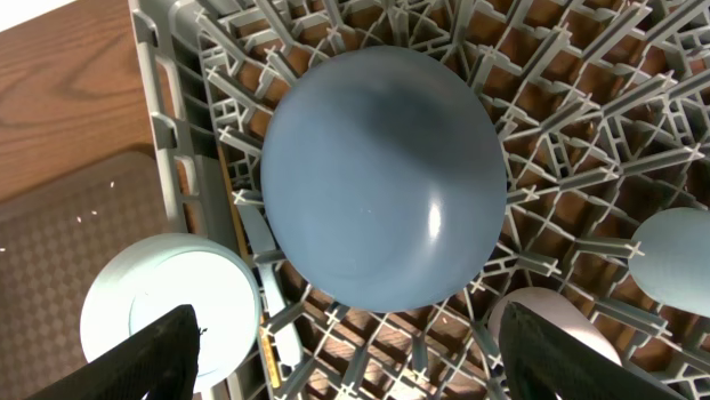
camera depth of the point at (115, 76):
42.2 cm
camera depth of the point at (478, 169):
21.9 cm
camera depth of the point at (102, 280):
24.0 cm
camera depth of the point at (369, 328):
35.9 cm
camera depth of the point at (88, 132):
42.3 cm
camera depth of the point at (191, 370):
9.8 cm
